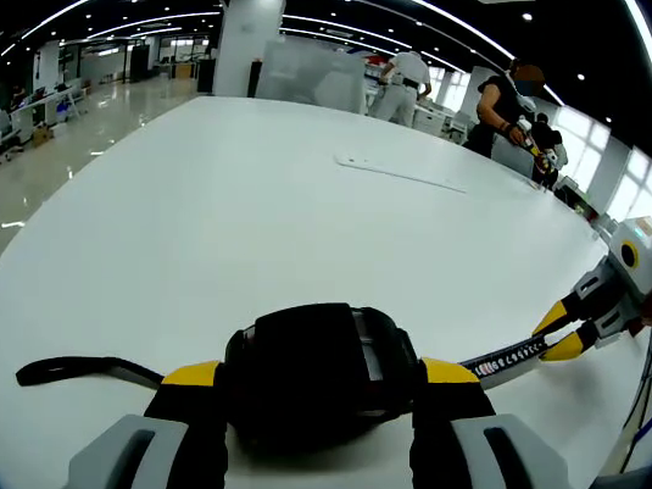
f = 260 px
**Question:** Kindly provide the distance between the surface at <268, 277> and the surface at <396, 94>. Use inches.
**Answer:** 99.4 inches

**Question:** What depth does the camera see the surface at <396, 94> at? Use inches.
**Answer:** 83.6 inches

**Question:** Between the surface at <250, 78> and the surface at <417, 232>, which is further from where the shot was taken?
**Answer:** The surface at <250, 78>

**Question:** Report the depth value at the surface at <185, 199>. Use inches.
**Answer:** 10.6 inches

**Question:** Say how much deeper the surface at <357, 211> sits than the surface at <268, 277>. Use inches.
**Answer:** 4.6 inches

